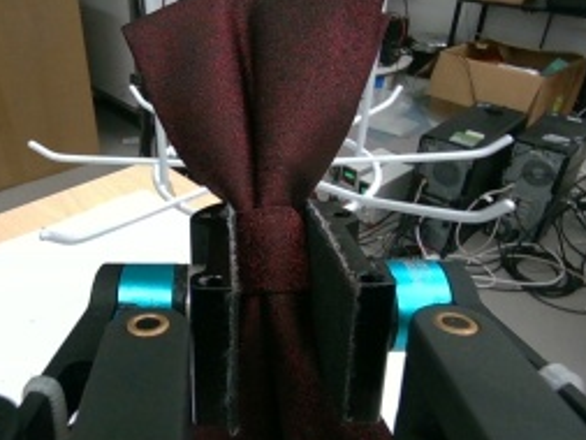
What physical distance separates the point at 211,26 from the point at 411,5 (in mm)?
3503

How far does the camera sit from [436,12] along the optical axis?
3.185 metres

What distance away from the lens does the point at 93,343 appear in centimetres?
7.3

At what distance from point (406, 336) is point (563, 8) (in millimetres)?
2955

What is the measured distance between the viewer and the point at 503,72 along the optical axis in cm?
236.2

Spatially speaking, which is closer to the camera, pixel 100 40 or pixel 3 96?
pixel 3 96

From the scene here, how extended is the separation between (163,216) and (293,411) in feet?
1.583

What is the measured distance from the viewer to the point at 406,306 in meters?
0.085

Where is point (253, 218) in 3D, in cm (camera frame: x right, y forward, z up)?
(-0.9, 10.7, 0.0)

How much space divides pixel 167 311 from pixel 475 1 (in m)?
3.181

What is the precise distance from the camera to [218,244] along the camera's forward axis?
0.091m

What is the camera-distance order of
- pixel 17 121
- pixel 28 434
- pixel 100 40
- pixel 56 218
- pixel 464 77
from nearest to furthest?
pixel 28 434 → pixel 56 218 → pixel 17 121 → pixel 100 40 → pixel 464 77

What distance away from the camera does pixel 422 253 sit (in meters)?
1.616

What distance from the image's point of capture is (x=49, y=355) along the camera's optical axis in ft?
1.227

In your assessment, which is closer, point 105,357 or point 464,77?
point 105,357

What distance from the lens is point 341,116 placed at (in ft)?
0.352

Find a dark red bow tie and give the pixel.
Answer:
(262,100)

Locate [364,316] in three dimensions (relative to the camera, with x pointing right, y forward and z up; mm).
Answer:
(11, 82, -15)
